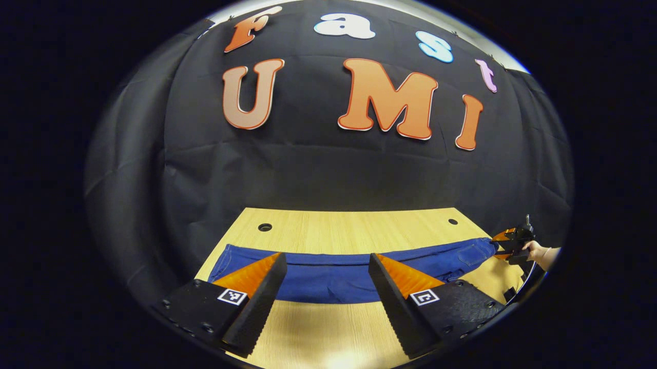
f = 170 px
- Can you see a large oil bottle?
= no
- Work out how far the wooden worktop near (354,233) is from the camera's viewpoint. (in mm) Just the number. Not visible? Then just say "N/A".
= 272
